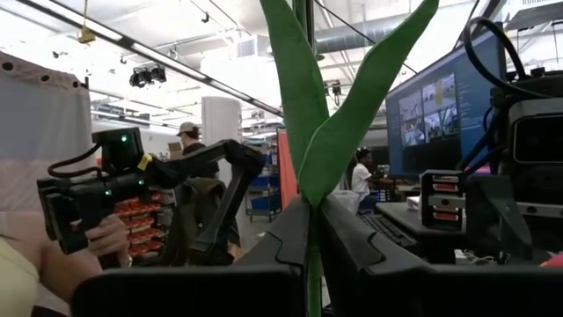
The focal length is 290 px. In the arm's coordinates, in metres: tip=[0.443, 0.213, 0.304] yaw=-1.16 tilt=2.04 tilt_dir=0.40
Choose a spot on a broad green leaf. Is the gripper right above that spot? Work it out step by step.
Broad green leaf: at (302, 89)
Spot straight below the gripper: (312, 207)
Error right in the image ≈ -0.003 m
Error up in the image ≈ -0.001 m
Image right, in the arm's axes = (cos(yaw), sin(yaw)) = (cos(-1.16), sin(-1.16)) = (0.399, -0.917)
Image up, in the arm's axes = (-sin(yaw), cos(yaw)) = (0.917, 0.399)
Move = error right × image right + error up × image up = -0.003 × (0.399, -0.917) + (-0.001) × (0.917, 0.399) = (-0.002, 0.002) m
Target = tip + move = (0.443, 0.213) + (-0.002, 0.002) = (0.441, 0.215) m
Length of the move = √((-0.002)² + 0.002²) = 0.003 m
Lined up (within 0.02 m)? 0.003 < 0.02, so yes
